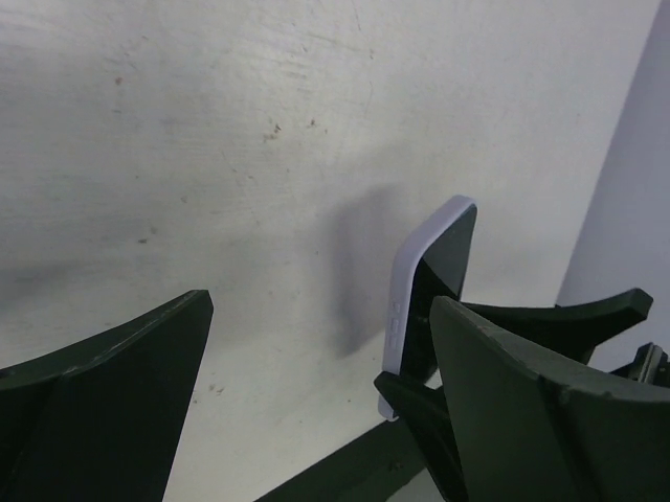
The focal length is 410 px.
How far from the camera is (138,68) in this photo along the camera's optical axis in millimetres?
158

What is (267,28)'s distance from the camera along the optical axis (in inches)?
7.41

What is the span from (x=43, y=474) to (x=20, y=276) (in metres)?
0.113

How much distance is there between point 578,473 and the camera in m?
0.064

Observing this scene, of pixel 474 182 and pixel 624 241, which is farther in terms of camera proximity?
pixel 624 241

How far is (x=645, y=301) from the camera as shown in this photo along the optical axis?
21.6 centimetres

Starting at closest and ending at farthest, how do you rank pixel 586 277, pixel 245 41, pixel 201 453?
pixel 245 41
pixel 201 453
pixel 586 277

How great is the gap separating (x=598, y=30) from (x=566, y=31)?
8.8 cm

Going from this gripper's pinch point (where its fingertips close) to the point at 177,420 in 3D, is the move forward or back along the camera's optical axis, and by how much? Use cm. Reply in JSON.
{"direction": "back", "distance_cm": 2.8}

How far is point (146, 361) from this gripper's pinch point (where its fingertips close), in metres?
0.064

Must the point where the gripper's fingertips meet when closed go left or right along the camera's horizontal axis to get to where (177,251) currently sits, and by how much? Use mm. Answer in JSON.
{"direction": "left", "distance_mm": 69}

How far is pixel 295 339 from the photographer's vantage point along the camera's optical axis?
27.5 cm

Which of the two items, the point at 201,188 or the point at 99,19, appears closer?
the point at 99,19

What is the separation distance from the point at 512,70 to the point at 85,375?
0.387m

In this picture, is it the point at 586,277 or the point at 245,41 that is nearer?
the point at 245,41

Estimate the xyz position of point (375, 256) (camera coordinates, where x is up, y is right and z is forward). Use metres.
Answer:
(-0.001, 0.031, 0.305)

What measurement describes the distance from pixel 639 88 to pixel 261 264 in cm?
69.8

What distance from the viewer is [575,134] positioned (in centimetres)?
50.9

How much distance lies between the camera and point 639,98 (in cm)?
62.9

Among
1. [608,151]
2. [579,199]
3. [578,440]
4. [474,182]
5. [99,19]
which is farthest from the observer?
[608,151]

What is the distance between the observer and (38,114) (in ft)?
0.463

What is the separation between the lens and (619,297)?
22.5 cm

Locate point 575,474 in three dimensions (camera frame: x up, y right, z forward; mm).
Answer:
(-35, 38, 64)

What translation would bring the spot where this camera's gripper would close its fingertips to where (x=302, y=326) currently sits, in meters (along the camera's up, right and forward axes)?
(-0.030, -0.016, 0.125)

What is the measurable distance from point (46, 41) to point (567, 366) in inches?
7.10

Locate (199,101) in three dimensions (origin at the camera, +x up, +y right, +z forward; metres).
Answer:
(0.067, -0.058, 0.178)

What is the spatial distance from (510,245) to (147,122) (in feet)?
1.396
